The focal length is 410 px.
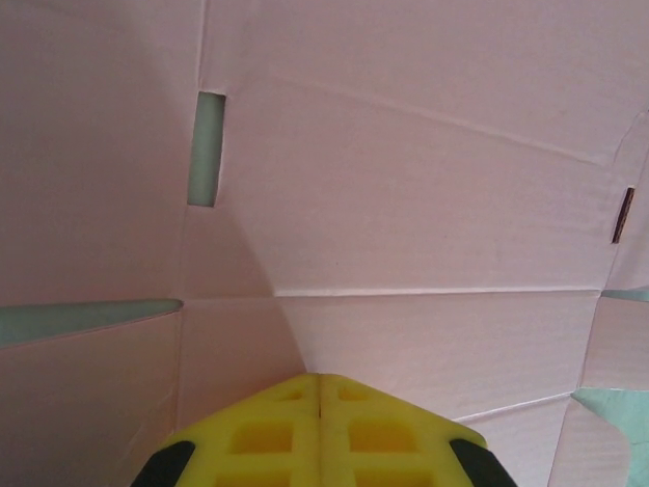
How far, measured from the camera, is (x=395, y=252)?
99 mm

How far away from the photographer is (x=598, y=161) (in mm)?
134

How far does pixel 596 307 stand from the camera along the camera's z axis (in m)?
0.152

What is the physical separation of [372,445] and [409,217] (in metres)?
0.052

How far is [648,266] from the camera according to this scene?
163 mm

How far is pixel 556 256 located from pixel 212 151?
0.375ft

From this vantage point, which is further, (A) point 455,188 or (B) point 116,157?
(A) point 455,188

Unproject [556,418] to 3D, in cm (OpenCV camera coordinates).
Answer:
(8.7, 6.6, 15.4)

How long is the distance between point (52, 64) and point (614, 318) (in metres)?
0.192

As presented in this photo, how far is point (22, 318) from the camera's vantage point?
0.065 metres

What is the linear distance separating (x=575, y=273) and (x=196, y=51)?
0.448ft

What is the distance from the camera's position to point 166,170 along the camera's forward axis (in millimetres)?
71

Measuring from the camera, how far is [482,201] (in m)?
0.111

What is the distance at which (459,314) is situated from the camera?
0.115 meters

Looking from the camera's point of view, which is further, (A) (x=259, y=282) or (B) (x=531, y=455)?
(B) (x=531, y=455)

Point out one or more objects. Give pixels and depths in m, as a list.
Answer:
- pink card [405,200]: 0.098 m

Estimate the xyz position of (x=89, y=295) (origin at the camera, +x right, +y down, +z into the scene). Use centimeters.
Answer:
(-4.0, 0.9, 6.9)

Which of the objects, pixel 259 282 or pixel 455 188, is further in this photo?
pixel 455 188
